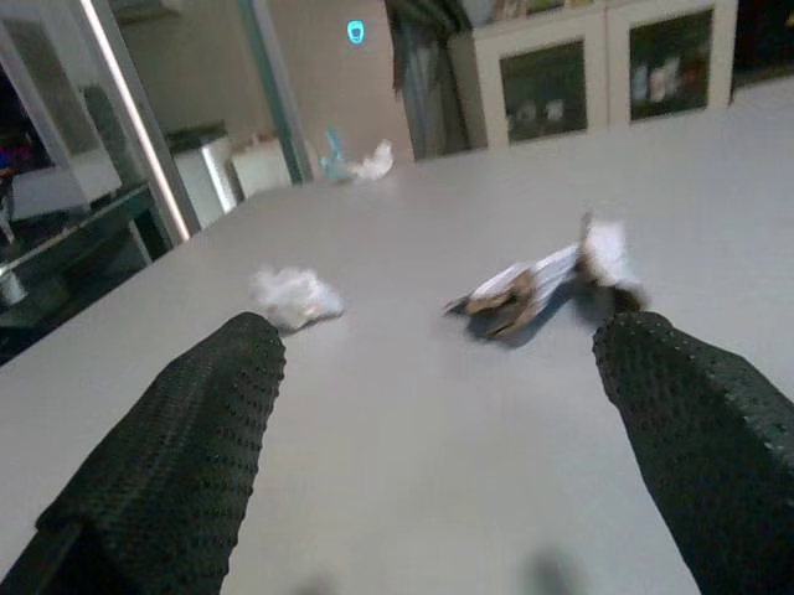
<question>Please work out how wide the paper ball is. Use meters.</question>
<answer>0.063</answer>
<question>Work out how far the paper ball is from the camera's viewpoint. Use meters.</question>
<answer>0.366</answer>
